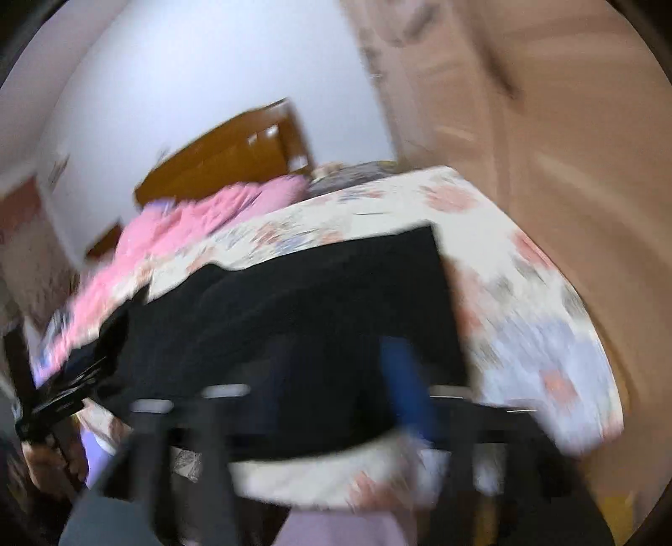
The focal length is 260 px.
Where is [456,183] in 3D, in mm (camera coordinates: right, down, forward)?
(223, -178, 429)

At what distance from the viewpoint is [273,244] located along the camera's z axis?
46.6cm

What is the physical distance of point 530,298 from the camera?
192 millimetres

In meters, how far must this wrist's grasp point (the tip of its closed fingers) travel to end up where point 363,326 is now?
0.08

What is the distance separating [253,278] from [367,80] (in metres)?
1.75

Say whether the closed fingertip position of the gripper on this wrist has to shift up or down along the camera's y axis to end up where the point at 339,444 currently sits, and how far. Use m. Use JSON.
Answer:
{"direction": "down", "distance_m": 0.077}

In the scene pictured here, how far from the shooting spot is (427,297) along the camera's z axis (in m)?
0.21

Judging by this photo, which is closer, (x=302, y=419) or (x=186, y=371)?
(x=302, y=419)

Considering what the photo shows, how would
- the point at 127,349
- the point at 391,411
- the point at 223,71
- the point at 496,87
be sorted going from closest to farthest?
the point at 391,411, the point at 496,87, the point at 127,349, the point at 223,71

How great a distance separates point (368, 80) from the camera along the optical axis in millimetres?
1398

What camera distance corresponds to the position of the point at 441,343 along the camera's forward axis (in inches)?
6.85

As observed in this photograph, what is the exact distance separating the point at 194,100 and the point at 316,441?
7.723 feet

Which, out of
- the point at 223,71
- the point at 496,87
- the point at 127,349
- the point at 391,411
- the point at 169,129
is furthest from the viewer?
the point at 169,129

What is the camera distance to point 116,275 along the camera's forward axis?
105.6cm

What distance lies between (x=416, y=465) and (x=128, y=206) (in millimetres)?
3190

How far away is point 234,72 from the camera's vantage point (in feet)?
4.50

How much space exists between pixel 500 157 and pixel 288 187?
1335 millimetres

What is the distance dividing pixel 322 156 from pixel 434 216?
1.65m

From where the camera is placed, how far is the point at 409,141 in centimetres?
91.7

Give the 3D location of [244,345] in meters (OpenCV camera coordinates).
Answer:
(-0.096, 0.069, 0.249)

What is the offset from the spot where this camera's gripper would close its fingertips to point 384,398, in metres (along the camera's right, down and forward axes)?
(0.031, 0.046, 0.033)

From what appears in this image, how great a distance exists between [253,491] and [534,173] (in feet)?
1.30

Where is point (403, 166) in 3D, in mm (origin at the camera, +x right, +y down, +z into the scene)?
(371, -627, 1338)

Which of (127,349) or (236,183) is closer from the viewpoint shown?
(127,349)

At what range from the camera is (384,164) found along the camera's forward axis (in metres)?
1.64

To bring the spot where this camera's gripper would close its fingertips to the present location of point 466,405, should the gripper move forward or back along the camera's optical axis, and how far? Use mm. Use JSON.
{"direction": "back", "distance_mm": 64}

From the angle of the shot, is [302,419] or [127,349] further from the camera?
[127,349]
